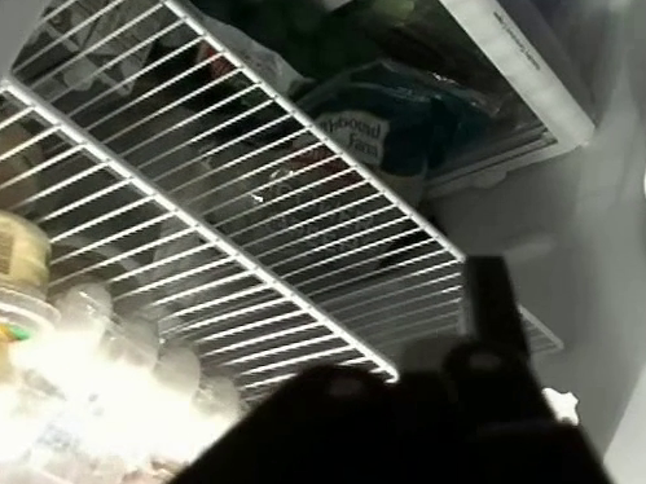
Which is closer to the camera if you compare the spot at pixel (532, 269) and the spot at pixel (209, 234)?
Answer: The spot at pixel (209, 234).
The spot at pixel (526, 163) or the spot at pixel (278, 315): which one is farther away from the camera?
Answer: The spot at pixel (526, 163).
From this vantage point, how far off is the spot at pixel (571, 95)? No need to be exact. Don't use digits.
Answer: One hundred ten centimetres.
How far from the camera would you say the spot at pixel (584, 53) is? No need to be exact. Don't use digits.
Answer: One hundred sixteen centimetres.
What is the distance between the spot at pixel (278, 315) and the spot at pixel (584, 53), measured point to point? No need to be exact. Don't use digits.
Answer: Sixty-four centimetres.
Is the separation between the spot at pixel (66, 364) and the camera under 30 centimetres? Write 1 for yes and 0 for no.
Answer: 0
Based on this photo, what's the distance between the spot at pixel (526, 163) and the spot at pixel (209, 234)? No need to be exact. Don't use digits.
Answer: Sixty-three centimetres.
